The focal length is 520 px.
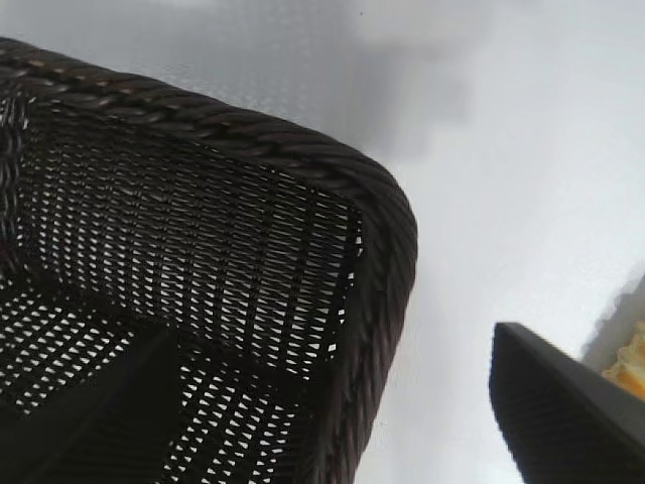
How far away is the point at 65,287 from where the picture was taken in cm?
34.7

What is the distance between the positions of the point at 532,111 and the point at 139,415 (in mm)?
255

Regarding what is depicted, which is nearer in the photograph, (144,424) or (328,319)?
(144,424)

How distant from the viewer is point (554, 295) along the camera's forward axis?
28.4 cm

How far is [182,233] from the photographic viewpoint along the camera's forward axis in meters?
0.336

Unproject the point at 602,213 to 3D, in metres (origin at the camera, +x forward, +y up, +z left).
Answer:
(0.275, 0.009, -0.146)

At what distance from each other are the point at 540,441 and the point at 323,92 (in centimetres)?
25.1

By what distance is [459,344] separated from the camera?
0.978 feet

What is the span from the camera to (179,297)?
1.112 feet

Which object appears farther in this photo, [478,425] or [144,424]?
[478,425]

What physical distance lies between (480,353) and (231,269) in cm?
15.8

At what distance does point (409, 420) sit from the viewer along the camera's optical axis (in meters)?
0.308

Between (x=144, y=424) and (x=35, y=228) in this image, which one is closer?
(x=144, y=424)

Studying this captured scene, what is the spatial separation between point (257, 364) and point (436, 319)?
115 mm

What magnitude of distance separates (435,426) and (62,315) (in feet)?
0.791

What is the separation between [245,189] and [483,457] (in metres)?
0.211

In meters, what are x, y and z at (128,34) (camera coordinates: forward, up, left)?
(0.347, 0.130, 0.131)

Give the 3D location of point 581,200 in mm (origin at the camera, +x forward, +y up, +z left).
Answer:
(278, 16, -136)

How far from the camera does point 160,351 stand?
108 mm

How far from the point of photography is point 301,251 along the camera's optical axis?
1.035ft

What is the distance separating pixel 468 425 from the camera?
29.9 centimetres
